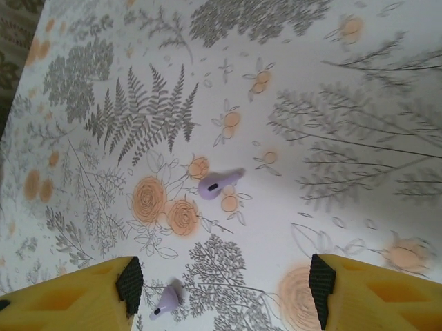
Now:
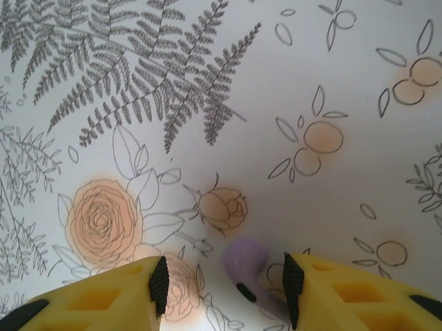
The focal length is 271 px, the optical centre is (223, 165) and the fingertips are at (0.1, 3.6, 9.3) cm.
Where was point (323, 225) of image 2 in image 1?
[240, 157]
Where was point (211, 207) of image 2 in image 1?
[193, 169]
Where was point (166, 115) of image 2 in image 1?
[167, 136]
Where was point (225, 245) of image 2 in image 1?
[202, 185]
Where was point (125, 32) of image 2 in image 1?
[144, 107]
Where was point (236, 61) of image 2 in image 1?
[191, 102]
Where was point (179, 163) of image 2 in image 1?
[176, 156]
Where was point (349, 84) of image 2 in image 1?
[236, 93]
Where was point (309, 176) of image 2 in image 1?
[230, 138]
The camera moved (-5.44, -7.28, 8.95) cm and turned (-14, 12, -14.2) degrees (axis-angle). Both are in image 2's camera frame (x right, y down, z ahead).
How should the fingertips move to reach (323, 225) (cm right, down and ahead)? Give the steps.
In image 1: (240, 157)
Lens distortion: small
Without the rotation = (240, 157) rotated by (14, -12, 14.2) degrees = (193, 86)
Parallax in y = 86 − 225 = -139 px
Pixels from centre = 86 − 165 = -79 px
Depth = (focal length × move down − pixels from centre × move ahead) / parallax = (271 × (-7.28) − (-79) × 8.95) / (-139) = (-1972.88 − (-707.05)) / (-139) = -1265.83 / (-139) = 9.1 cm
Right of the camera = (x − centre x) × depth / focal length = (323 − 223) × 9.1 / 271 = 3.4 cm
Down from the camera = (y − centre y) × depth / focal length = (225 − 165) × 9.1 / 271 = 2.0 cm
From the fingertips = (right, down, depth) − fingertips = (3.4, 2.0, 9.1) − (0.1, 3.6, 9.3) = (3.3, -1.6, -0.2) cm
Would the fingertips close on that exact spot? maybe
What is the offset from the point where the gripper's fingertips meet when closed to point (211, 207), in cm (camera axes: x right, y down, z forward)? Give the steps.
In image 1: (193, 169)
Lens distortion: small
Without the rotation = (193, 169) rotated by (14, -12, 14.2) degrees = (140, 85)
Parallax in y = 85 − 207 = -122 px
Pixels from centre = 85 − 165 = -80 px
Depth = (focal length × move down − pixels from centre × move ahead) / parallax = (271 × (-7.28) − (-80) × 8.95) / (-122) = (-1972.88 − (-716)) / (-122) = -1256.88 / (-122) = 10.3 cm
Right of the camera = (x − centre x) × depth / focal length = (211 − 223) × 10.3 / 271 = -0.5 cm
Down from the camera = (y − centre y) × depth / focal length = (207 − 165) × 10.3 / 271 = 1.6 cm
From the fingertips = (right, down, depth) − fingertips = (-0.5, 1.6, 10.3) − (0.1, 3.6, 9.3) = (-0.6, -2.0, 1.0) cm
Would the fingertips close on that exact spot? no
